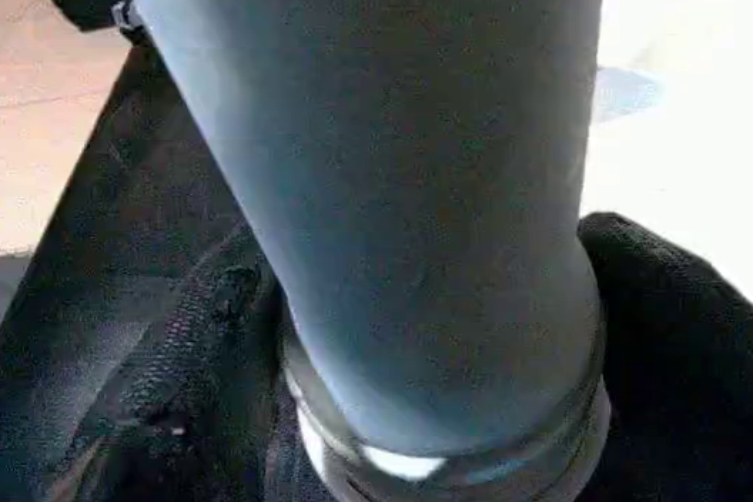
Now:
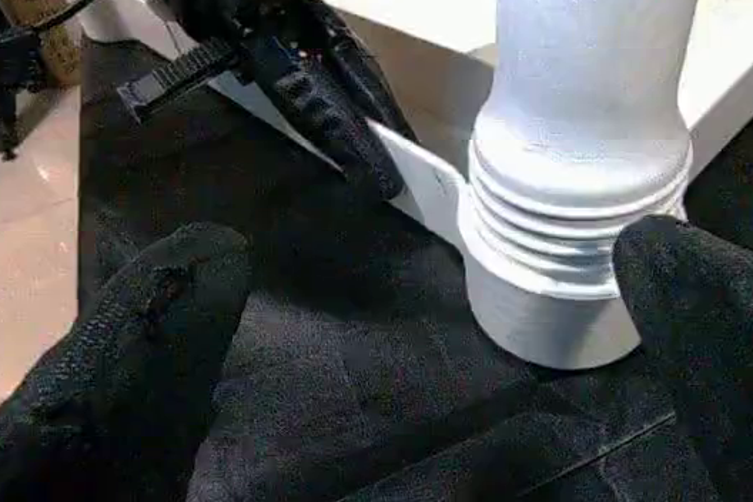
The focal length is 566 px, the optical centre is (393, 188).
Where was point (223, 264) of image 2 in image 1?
on the gripper
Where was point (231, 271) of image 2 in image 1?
on the gripper
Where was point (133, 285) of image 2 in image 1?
on the gripper
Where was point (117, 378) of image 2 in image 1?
on the gripper
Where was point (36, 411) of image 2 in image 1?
on the gripper
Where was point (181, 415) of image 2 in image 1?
on the gripper
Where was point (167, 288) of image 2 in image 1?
on the gripper
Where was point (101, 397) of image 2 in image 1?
on the gripper
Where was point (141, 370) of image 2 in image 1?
on the gripper
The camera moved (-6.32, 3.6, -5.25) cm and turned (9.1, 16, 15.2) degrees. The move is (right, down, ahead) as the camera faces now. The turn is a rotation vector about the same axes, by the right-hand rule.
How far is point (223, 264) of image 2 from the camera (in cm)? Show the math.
Match in image 1: it moves with the camera, so can't triangulate
Depth by eye ≈ 8.6 cm
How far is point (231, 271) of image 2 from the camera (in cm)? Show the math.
Match in image 1: it moves with the camera, so can't triangulate
Depth by eye ≈ 8.8 cm
